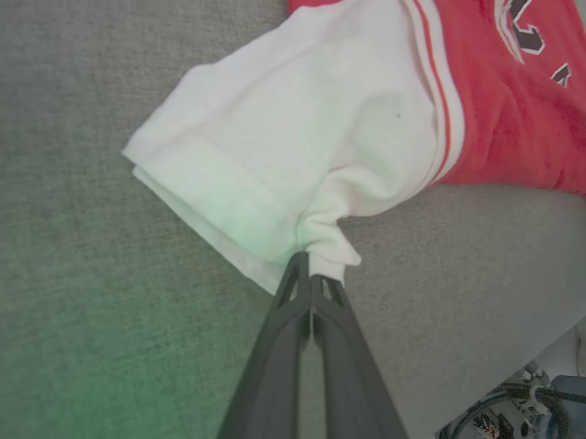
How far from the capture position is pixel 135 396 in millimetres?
97

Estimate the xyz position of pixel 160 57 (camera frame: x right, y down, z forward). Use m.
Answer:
(-0.046, -0.057, 0.104)

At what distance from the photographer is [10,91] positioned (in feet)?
0.291

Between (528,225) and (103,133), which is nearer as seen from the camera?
(103,133)

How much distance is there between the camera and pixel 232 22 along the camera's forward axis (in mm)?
115

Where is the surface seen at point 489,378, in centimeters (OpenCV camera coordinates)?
(10.8, 8.8, 15.5)

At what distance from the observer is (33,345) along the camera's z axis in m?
0.088

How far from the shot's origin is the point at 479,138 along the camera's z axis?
0.129 metres

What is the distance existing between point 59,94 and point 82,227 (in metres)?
0.042

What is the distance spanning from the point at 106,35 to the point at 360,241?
0.394 feet

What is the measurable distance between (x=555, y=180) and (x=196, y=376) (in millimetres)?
225

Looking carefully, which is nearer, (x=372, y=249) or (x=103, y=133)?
(x=103, y=133)

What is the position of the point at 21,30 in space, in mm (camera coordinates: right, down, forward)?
(-84, -59, 91)

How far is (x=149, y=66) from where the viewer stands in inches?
4.05

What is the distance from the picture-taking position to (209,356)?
10.5 cm

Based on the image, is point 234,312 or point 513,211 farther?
point 513,211

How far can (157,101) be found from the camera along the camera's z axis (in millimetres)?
103

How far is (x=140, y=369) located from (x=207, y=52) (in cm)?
11.2

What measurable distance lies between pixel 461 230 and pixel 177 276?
137 millimetres

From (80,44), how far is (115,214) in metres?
0.057

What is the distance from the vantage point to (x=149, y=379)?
0.323 ft
